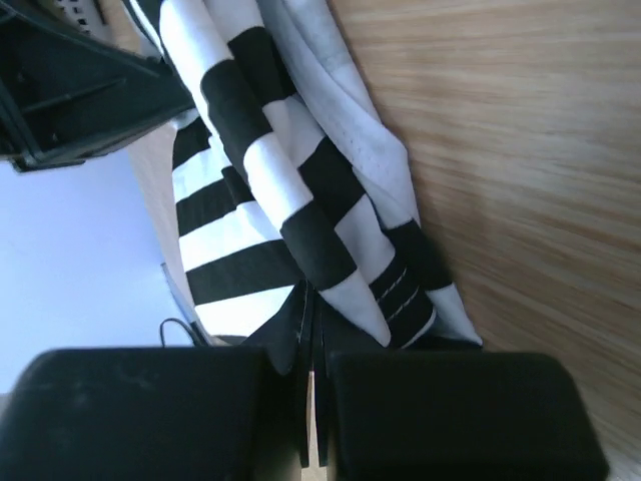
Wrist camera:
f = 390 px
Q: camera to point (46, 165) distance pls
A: 0.196 metres
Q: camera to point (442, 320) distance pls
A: 0.113 metres
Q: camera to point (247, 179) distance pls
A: 0.116 metres
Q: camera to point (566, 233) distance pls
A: 0.075 metres
